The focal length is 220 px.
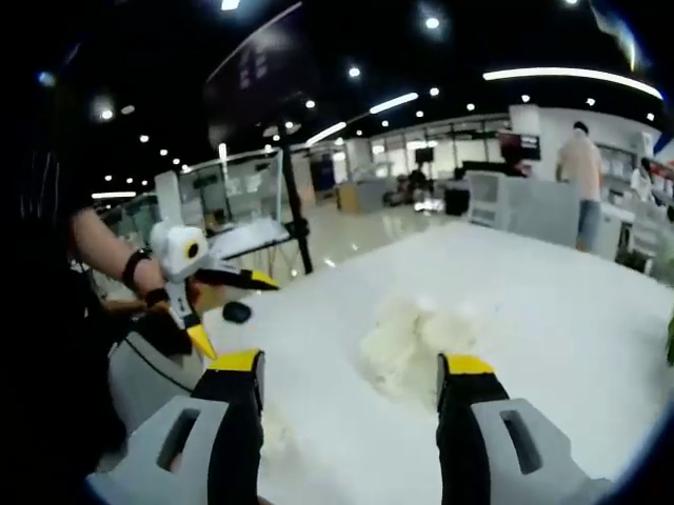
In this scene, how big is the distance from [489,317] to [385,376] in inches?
10.89

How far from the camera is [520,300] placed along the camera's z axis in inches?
16.20

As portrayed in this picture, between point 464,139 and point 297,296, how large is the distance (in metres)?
5.345

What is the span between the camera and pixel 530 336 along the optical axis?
305 millimetres

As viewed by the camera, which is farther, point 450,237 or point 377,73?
point 377,73

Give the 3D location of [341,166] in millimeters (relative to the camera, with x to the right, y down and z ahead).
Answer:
(-176, -2250, 5323)

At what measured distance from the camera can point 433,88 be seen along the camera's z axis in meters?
3.081

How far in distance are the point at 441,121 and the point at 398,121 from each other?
106.9 centimetres

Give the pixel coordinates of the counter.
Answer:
[558,306]

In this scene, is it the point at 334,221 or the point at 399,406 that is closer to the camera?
the point at 399,406

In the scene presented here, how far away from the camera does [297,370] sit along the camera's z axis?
348mm

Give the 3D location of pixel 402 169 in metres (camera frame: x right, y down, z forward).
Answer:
(1.345, -2.147, 5.175)

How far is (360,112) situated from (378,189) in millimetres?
1960

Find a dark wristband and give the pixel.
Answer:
(129, 271)

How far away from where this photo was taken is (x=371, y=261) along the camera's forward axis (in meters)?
0.762

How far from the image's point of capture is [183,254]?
0.240 meters

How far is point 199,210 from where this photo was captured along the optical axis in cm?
485.3

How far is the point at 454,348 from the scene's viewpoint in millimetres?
248
